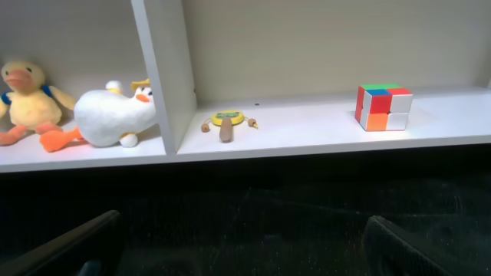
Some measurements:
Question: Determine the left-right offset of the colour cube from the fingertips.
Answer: Right 16.7 centimeters

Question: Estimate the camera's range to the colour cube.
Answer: 30.4 centimeters

